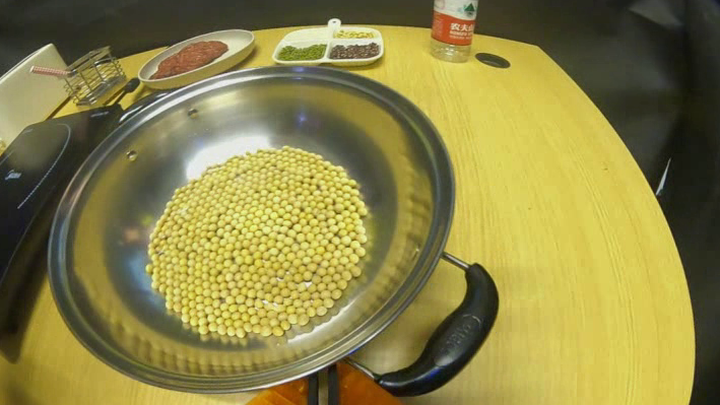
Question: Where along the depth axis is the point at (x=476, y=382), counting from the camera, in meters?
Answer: 0.162 meters

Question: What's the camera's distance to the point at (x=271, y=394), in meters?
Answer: 0.102 meters

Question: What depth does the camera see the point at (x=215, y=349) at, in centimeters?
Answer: 15.3 centimeters

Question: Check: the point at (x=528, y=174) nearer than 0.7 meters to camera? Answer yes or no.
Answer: yes

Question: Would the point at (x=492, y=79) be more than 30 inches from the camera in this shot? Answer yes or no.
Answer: no

